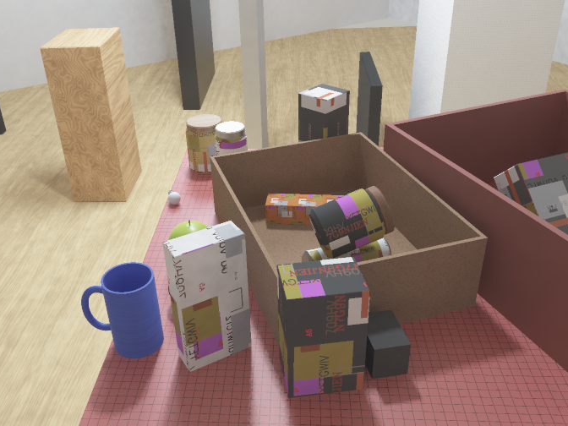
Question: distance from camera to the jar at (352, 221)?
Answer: 85.5 cm.

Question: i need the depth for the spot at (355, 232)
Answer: 85.7 cm.

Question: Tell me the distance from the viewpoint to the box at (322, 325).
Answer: 68.8 cm.

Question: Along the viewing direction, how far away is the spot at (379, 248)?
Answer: 93.3 cm.

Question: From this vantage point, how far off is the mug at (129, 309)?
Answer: 75.7 cm.

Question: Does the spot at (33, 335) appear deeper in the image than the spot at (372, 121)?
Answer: No.

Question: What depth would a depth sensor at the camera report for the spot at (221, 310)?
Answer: 76.0 cm.

